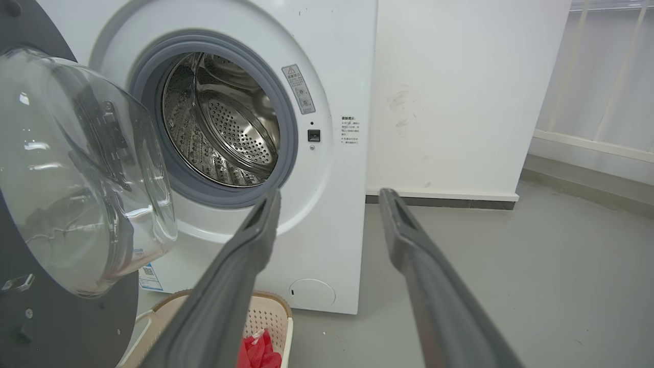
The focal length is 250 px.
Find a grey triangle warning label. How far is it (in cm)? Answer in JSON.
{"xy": [292, 70], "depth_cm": 41.2}
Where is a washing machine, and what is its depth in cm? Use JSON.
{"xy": [243, 52], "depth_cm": 40.7}
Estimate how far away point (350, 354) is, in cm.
58.0
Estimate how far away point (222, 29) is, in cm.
39.6
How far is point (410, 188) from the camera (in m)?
1.106
